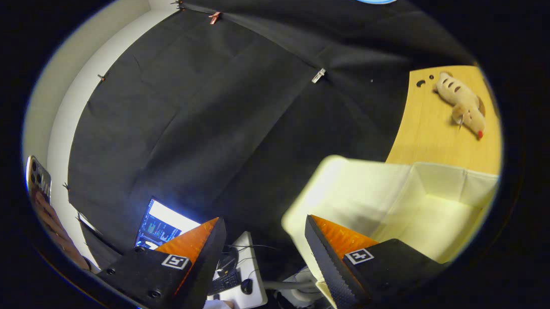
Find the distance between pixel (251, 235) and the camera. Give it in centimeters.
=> Roughly 73.5 cm.
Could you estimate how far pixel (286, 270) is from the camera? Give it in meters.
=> Roughly 0.719 m.
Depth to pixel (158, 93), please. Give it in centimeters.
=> Roughly 60.8 cm.
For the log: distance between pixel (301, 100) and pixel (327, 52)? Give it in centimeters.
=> Roughly 33.9 cm.
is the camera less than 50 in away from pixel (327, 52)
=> Yes.
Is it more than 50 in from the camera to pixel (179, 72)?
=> No.
